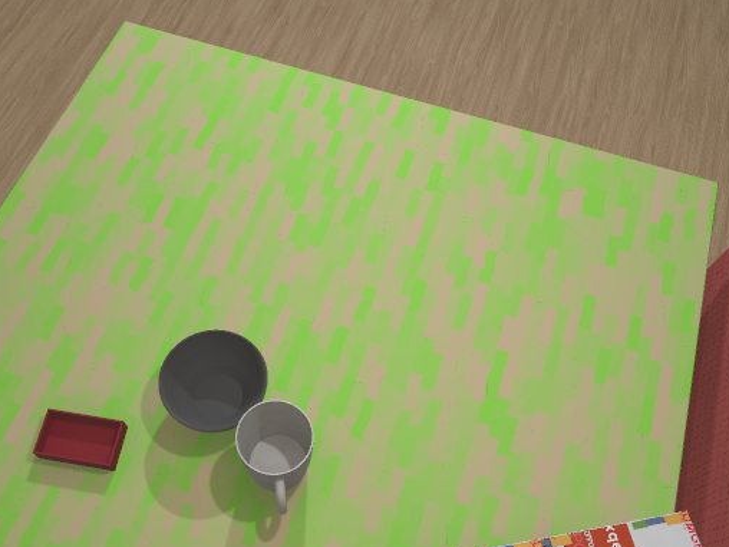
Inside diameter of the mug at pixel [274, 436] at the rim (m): 0.075
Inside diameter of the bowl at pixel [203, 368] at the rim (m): 0.115
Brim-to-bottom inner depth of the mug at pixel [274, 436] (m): 0.097
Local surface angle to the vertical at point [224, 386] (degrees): 90
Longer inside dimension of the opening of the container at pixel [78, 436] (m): 0.084
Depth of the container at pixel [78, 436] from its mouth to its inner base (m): 0.020
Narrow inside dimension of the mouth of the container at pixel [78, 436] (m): 0.048
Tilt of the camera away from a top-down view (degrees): 31
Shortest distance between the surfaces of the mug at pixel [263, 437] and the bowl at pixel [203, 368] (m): 0.006
